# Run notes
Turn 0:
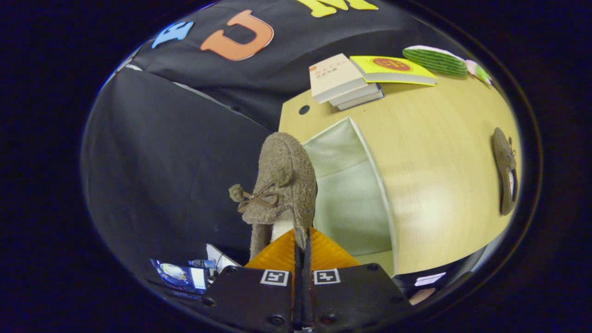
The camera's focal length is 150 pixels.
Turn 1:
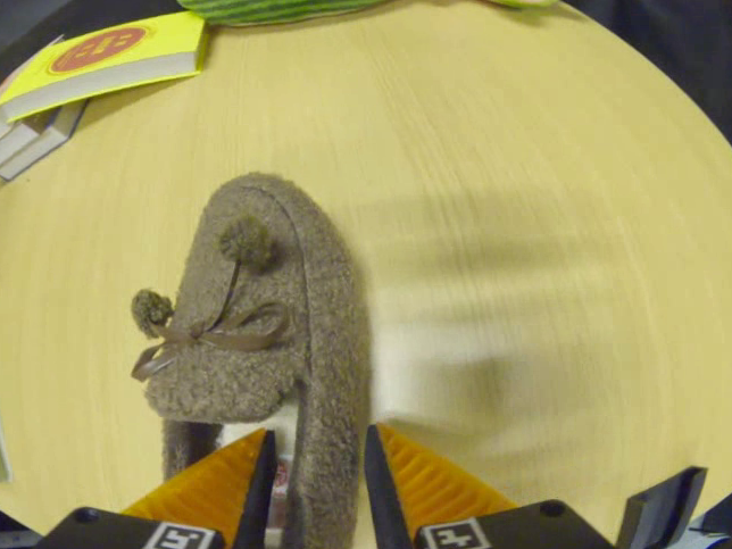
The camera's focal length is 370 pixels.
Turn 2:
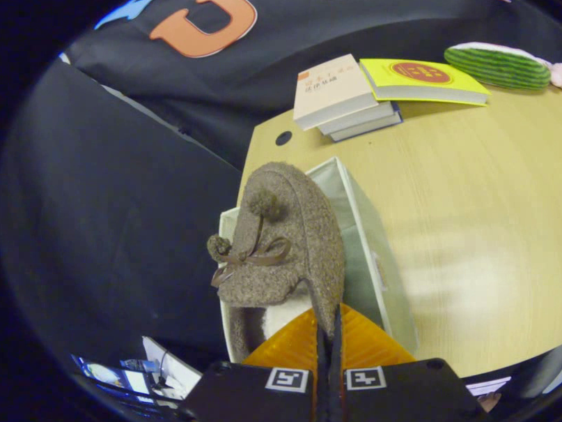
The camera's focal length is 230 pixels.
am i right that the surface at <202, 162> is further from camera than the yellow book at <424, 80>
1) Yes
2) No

1)

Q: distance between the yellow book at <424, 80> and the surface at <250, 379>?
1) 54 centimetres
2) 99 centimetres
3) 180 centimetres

1)

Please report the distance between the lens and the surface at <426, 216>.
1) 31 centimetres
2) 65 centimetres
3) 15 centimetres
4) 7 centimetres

1)

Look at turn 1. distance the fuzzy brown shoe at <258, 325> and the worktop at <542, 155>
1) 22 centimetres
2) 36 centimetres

1)

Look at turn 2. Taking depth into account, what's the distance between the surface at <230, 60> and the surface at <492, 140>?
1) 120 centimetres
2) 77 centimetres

2)

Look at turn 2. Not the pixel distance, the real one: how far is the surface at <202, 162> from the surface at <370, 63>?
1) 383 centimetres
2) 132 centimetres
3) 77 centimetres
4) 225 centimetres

3)

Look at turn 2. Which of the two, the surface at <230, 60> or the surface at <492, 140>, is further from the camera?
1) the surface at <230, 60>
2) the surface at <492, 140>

1)

